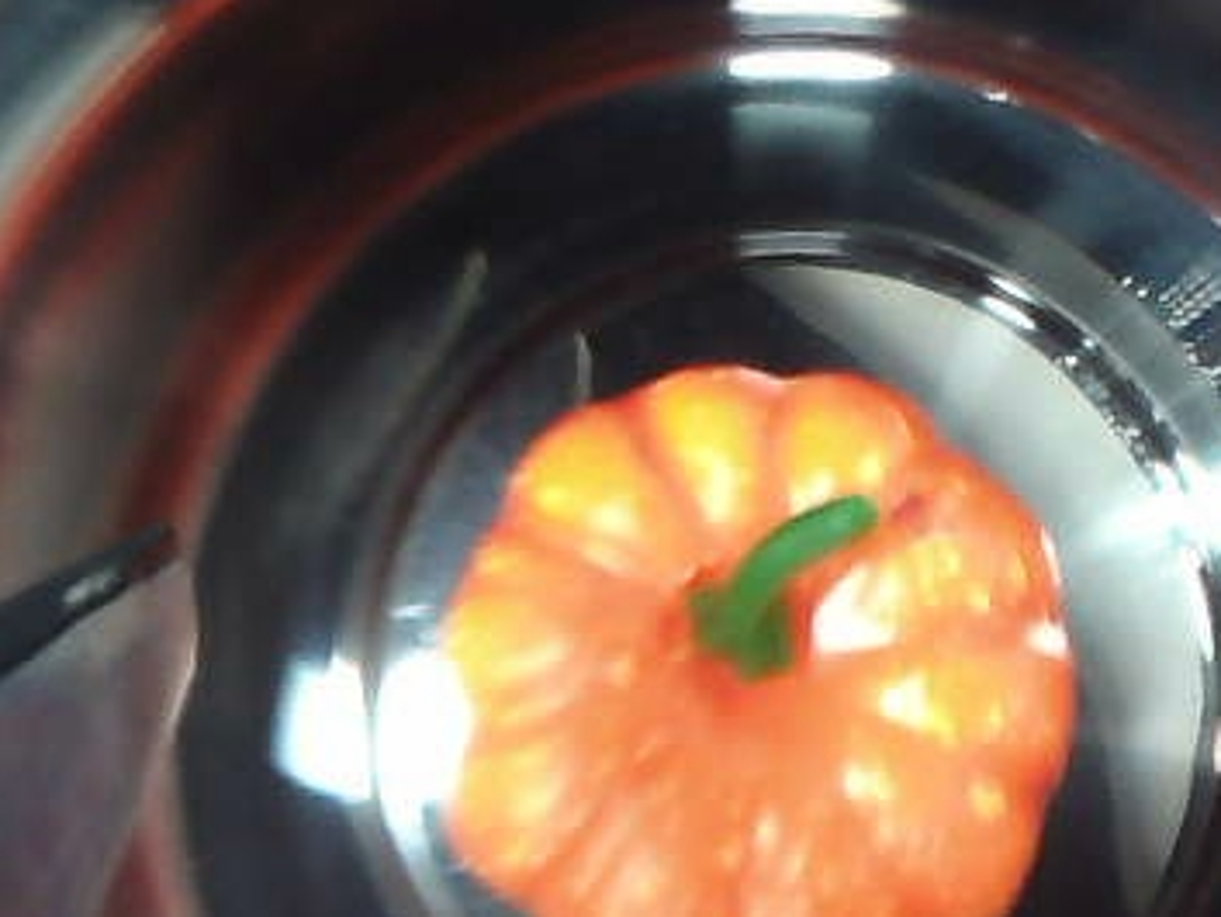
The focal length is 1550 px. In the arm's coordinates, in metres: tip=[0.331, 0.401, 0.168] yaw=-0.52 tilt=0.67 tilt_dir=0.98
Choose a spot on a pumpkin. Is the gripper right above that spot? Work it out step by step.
Pumpkin: at (759, 683)
Going straight down, the gripper lands at: (724, 595)
Error right in the image: about 0.004 m
Error up in the image: about -0.008 m
Image right, in the arm's axes = (cos(yaw), sin(yaw)) = (cos(-0.52), sin(-0.52)) = (0.868, -0.497)
Image up, in the arm's axes = (-sin(yaw), cos(yaw)) = (0.497, 0.868)
Move = error right * image right + error up * image up = 0.004 * (0.868, -0.497) + (-0.008) * (0.497, 0.868) = (-0.001, -0.009) m
Target = tip + move = (0.331, 0.401) + (-0.001, -0.009) = (0.330, 0.392) m
Distance to move = sqrt((-0.001)^2 + (-0.009)^2) = 0.009 m
Lined up (within 0.02 m)? 0.009 < 0.02, so yes
